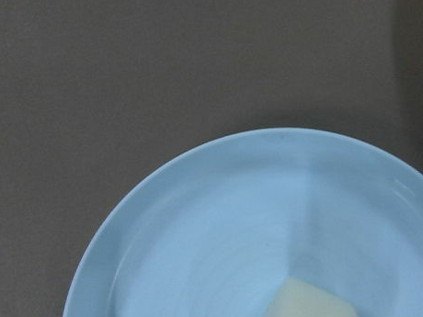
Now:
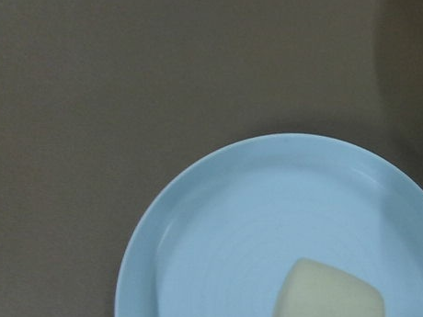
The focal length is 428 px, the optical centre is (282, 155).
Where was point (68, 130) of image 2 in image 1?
[9, 118]
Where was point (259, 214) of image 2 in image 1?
[247, 226]
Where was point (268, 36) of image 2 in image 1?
[261, 7]
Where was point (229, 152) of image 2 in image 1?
[210, 148]
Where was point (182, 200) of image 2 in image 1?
[150, 208]
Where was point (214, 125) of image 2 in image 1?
[193, 115]
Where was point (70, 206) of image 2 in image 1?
[10, 212]
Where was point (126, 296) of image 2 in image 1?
out of view
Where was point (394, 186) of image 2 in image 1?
[414, 195]
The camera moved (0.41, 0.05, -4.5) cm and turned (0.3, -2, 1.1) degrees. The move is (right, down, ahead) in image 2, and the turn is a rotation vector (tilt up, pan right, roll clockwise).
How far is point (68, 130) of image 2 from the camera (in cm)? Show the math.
In image 1: (9, 118)
Lens distortion: small
Without the rotation = (9, 118) rotated by (-0.3, 2, -1.1) degrees = (29, 126)
Shift in x = 29 − 68 = -39 px
Pixels from centre = 29 − 282 = -253 px
Depth = (focal length × move right − pixels from centre × move ahead) / shift = (428 × 0.41 − (-253) × (-4.5)) / (-39) = (175.48 − 1138.5) / (-39) = -963.02 / (-39) = 24.7 cm
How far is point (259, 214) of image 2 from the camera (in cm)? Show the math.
In image 1: (247, 226)
Lens distortion: small
Without the rotation = (247, 226) rotated by (-0.3, 2, -1.1) degrees = (263, 229)
Shift in y = 229 − 214 = 15 px
Pixels from centre = 229 − 155 = 74 px
Depth = (focal length × move down − pixels from centre × move ahead) / shift = (428 × 0.05 − 74 × (-4.5)) / 15 = (21.4 − (-333)) / 15 = 354.4 / 15 = 23.6 cm
